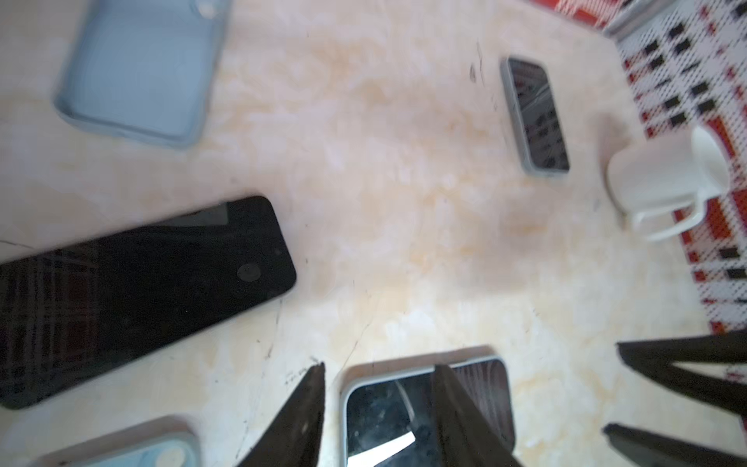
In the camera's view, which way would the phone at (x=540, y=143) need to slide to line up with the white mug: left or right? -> Right.
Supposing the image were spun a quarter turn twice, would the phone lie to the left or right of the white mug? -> Right.
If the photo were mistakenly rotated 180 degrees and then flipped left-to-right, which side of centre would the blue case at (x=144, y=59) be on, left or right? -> Left.
